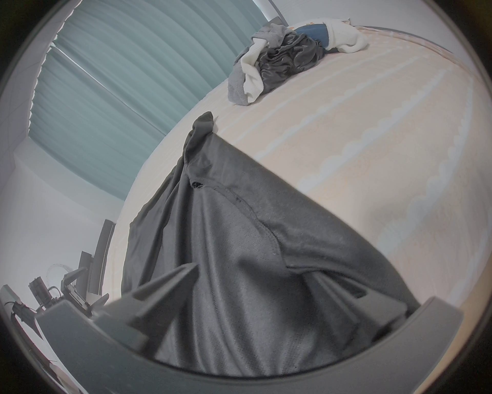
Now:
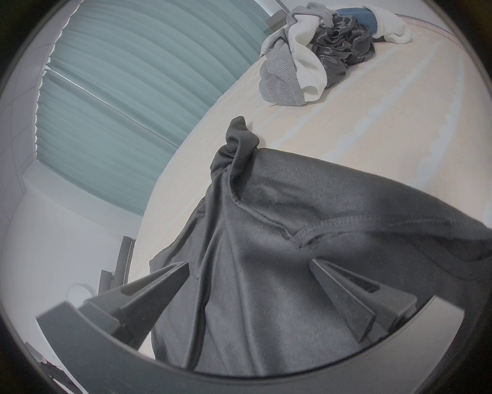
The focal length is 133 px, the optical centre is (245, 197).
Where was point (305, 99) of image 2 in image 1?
[248, 101]
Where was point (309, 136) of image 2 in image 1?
[240, 124]
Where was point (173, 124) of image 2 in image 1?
[163, 113]
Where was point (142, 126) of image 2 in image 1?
[134, 112]
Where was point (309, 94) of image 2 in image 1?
[251, 98]
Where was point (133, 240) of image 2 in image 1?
[114, 224]
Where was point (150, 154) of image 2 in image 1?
[139, 139]
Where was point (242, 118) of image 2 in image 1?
[210, 112]
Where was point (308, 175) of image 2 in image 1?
[227, 143]
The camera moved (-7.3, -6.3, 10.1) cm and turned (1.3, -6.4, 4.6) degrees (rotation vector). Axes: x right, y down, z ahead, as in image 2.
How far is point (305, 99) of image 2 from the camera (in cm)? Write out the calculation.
Same point in image 1: (248, 101)
Lens distortion: too large to triangulate
Depth: about 16.2 cm
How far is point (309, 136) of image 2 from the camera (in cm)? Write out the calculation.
Same point in image 1: (240, 124)
Lens distortion: too large to triangulate
Depth: about 14.6 cm
